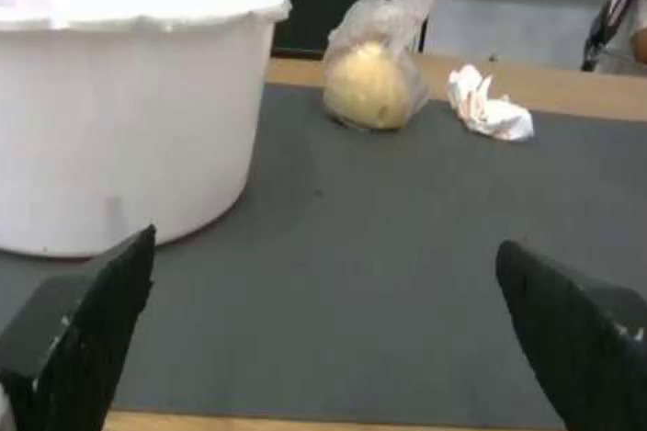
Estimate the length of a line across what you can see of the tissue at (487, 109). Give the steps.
Physical span ≈ 9.4 cm
Edge pixels: (450, 74), (520, 139)
Span in the image = √((520 − 450)² + (139 − 74)²) = 96 px
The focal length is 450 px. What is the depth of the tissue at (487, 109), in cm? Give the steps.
Depth = focal length × physical span ÷ span in the image = 450 × 9.4 ÷ 96 = 44.1 cm
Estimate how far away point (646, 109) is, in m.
0.602
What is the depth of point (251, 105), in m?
0.264
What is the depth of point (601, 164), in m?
0.404
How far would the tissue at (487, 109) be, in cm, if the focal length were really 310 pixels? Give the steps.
Depth = focal length × physical span ÷ span in the image = 310 × 9.4 ÷ 96 = 30.4 cm
